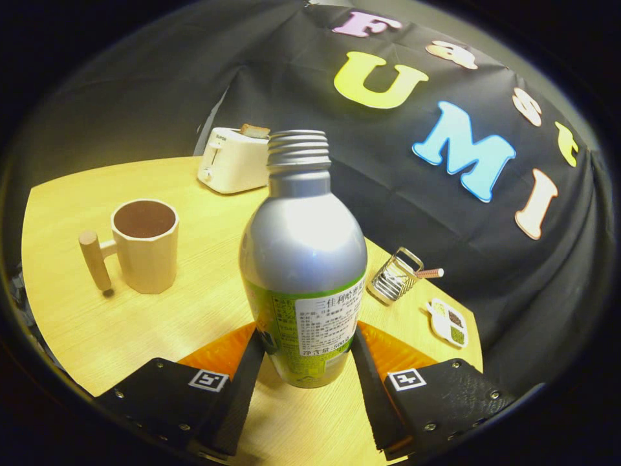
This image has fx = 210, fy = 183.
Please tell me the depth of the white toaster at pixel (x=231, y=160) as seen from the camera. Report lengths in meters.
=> roughly 0.442 meters
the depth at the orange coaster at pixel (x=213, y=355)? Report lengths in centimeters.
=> roughly 8.6 centimeters
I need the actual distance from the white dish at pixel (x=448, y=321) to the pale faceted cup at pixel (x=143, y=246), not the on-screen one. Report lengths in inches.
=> roughly 22.4 inches
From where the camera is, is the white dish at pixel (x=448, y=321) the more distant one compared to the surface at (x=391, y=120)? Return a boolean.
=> false
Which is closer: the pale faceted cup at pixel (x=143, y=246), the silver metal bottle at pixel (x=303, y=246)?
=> the silver metal bottle
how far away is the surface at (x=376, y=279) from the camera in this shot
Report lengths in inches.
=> roughly 15.0 inches
